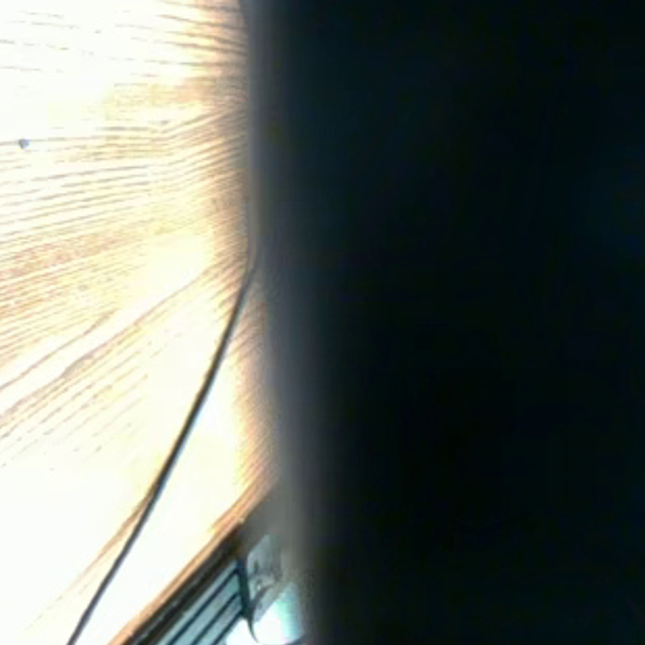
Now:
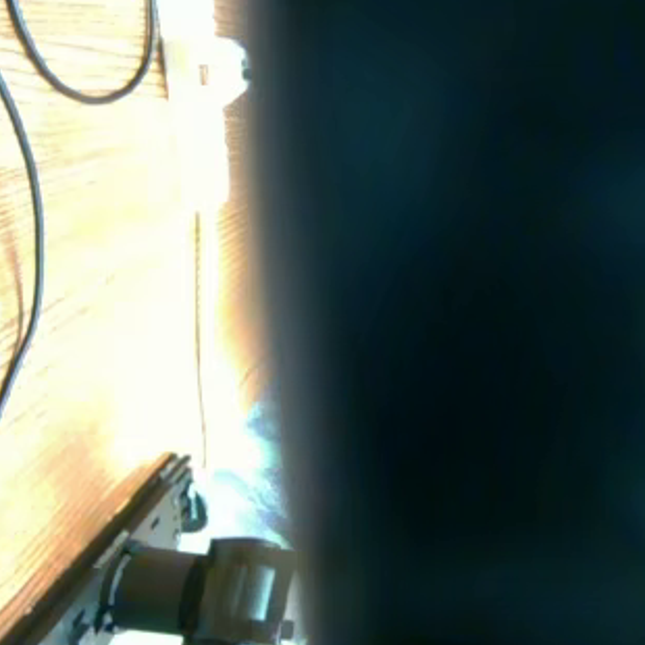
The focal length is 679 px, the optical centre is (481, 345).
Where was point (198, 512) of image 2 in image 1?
hidden
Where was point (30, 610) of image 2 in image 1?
[243, 521]
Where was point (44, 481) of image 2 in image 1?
[261, 405]
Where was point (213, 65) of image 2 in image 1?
hidden
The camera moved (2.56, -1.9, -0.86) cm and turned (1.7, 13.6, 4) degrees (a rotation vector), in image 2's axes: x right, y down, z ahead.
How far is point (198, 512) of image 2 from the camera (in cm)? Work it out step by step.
Same point in image 1: hidden, so can't triangulate
Depth ≈ 68.7 cm
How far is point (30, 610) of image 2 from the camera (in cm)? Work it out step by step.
Same point in image 1: (243, 521)
Lens distortion: too large to triangulate
Depth ≈ 46.0 cm
